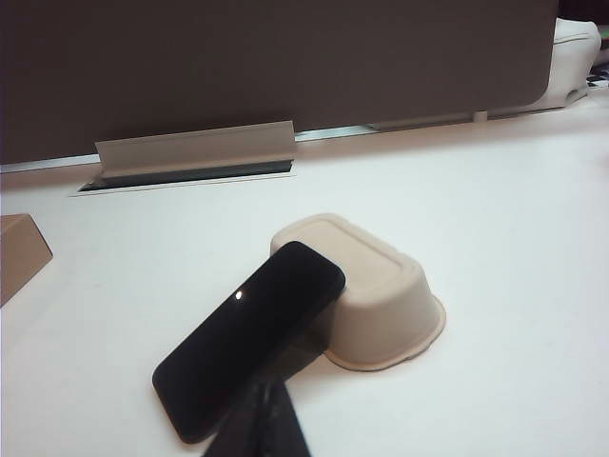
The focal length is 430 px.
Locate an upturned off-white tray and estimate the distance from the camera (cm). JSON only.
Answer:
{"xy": [381, 296], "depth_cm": 32.5}

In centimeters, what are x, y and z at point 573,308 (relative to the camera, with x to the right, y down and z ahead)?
(21.4, 6.7, 35.4)

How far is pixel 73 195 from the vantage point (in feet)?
2.405

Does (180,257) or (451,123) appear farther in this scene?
(451,123)

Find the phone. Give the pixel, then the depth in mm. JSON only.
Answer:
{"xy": [252, 333], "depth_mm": 329}

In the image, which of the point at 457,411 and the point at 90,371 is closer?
the point at 457,411

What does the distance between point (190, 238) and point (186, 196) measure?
0.134 m

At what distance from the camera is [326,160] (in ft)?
2.310

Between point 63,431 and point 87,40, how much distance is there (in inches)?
25.01

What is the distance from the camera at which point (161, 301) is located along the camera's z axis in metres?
0.443

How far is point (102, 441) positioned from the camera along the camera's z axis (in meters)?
0.311

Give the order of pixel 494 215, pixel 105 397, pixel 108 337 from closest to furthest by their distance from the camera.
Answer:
1. pixel 105 397
2. pixel 108 337
3. pixel 494 215

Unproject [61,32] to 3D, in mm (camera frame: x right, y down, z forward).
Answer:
(-410, -320, 715)

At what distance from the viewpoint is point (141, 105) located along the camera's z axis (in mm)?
775

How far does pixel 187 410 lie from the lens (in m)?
0.308

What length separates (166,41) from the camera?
70.9 cm

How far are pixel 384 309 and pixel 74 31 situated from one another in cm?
70.1

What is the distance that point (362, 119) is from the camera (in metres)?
0.760

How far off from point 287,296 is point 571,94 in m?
0.700
